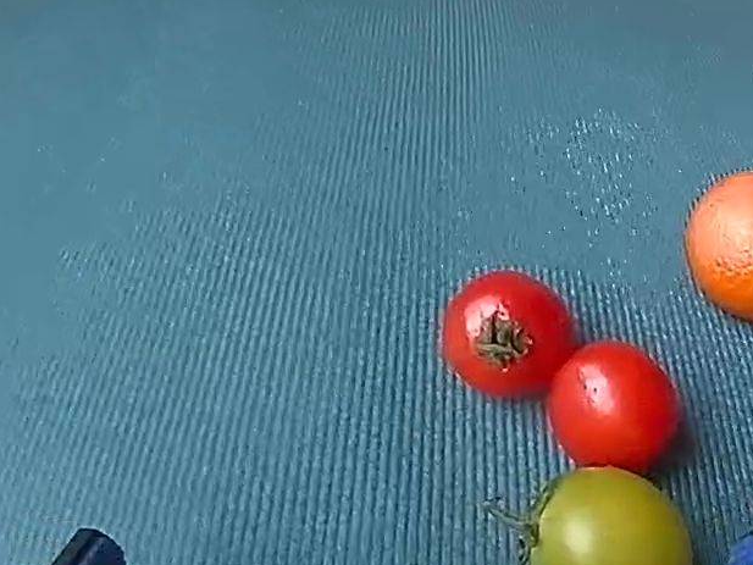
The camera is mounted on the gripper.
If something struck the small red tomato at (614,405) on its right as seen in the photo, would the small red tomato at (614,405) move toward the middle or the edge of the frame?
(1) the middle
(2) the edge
(1)
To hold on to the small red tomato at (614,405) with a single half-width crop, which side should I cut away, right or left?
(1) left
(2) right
(1)
